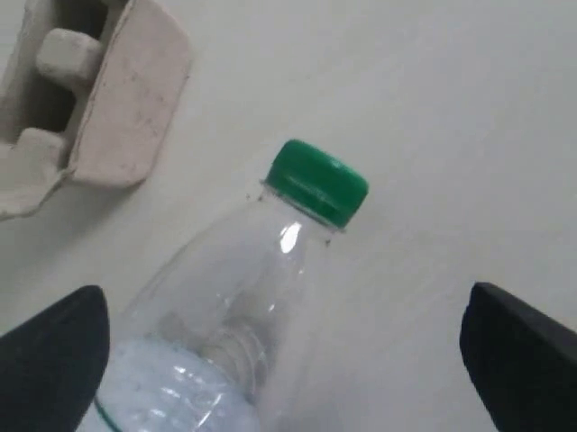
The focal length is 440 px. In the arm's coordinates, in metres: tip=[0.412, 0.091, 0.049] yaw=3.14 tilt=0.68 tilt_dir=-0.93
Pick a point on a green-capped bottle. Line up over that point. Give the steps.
Green-capped bottle: at (270, 262)
Spot straight below the gripper: (341, 304)
Offset right in the picture ~ -0.029 m
Offset up in the picture ~ 0.015 m
Picture right, in the arm's axes = (cos(yaw), sin(yaw)) = (cos(3.14), sin(3.14)) = (-1.000, 0.002)
Picture up, in the arm's axes = (-sin(yaw), cos(yaw)) = (-0.002, -1.000)
Move = offset right * picture right + offset up * picture up = -0.029 * (-1.000, 0.002) + 0.015 * (-0.002, -1.000) = (0.029, -0.015) m
Target = tip + move = (0.412, 0.091) + (0.029, -0.015) = (0.441, 0.076) m
Length of the move = sqrt(0.029**2 + (-0.015)**2) = 0.033 m
Lined up before the move (within 0.02 m)? 0.033 >= 0.02, so no
